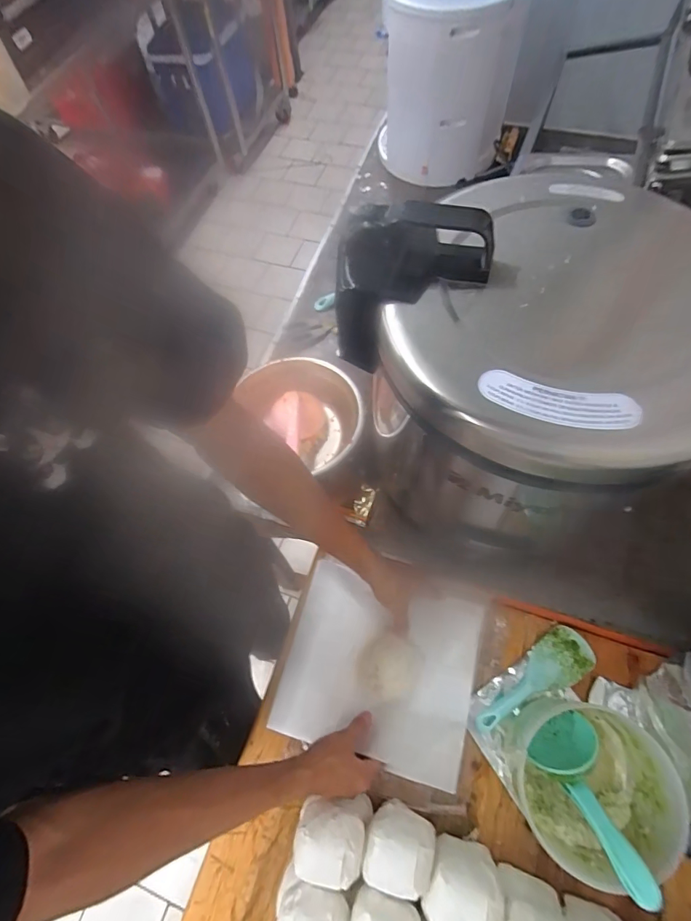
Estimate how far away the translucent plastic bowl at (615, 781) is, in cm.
51.0
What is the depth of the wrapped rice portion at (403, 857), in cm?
50.6
